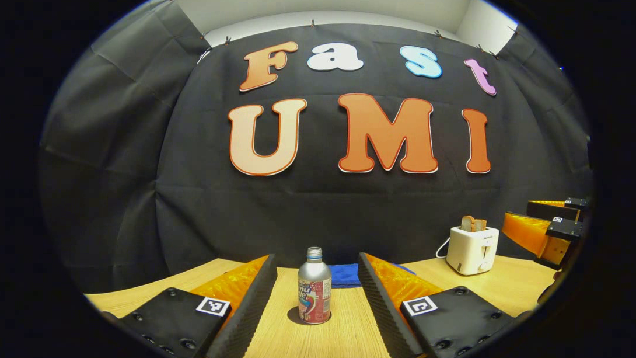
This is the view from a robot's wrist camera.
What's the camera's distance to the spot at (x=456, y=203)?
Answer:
about 0.537 metres
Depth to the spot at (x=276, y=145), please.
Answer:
about 0.616 metres
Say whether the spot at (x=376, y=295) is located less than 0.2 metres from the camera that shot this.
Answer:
yep
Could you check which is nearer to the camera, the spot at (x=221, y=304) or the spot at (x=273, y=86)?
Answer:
the spot at (x=221, y=304)
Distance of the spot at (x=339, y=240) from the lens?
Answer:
about 0.598 metres
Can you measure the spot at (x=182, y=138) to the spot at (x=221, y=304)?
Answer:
about 0.839 metres
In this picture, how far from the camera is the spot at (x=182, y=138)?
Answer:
about 0.640 metres
